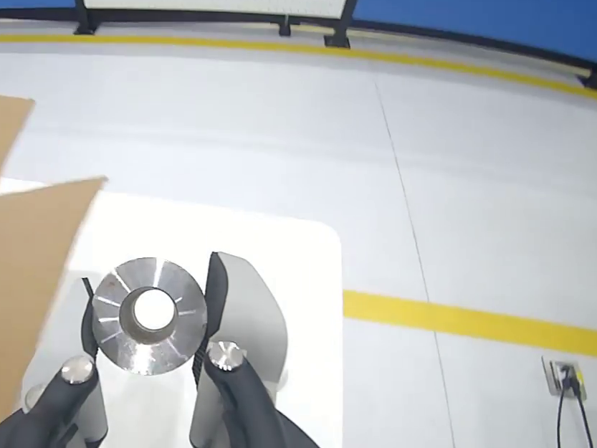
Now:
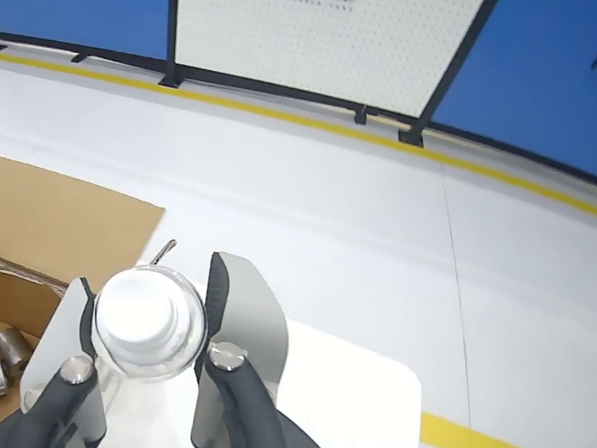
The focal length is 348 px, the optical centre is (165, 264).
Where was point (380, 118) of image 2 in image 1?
[303, 27]
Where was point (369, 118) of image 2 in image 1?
[293, 29]
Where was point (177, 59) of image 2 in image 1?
[87, 4]
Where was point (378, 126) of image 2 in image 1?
[302, 35]
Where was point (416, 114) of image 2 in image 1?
[337, 15]
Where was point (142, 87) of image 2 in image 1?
[57, 40]
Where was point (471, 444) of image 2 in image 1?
[429, 310]
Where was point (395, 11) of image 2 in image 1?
out of view
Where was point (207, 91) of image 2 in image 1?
[125, 31]
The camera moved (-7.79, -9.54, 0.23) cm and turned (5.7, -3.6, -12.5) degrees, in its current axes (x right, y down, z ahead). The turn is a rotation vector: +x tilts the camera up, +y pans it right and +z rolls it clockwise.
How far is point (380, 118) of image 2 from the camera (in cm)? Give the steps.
Same point in image 1: (303, 27)
Lens distortion: too large to triangulate
Depth by eye ≈ 199.6 cm
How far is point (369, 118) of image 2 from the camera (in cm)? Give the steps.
Same point in image 1: (293, 29)
Lens distortion: too large to triangulate
Depth by eye ≈ 198.8 cm
